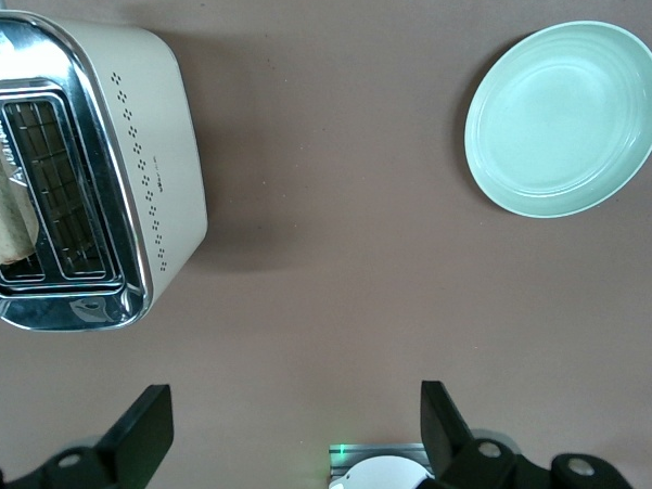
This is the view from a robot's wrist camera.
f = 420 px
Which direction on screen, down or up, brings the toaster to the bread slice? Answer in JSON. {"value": "down"}
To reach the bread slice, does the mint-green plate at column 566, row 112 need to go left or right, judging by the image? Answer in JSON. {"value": "left"}
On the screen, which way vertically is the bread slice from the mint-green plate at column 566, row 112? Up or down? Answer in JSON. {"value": "down"}
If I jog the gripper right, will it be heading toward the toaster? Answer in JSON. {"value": false}
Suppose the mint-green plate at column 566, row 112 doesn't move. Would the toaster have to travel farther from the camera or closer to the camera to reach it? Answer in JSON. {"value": "farther"}
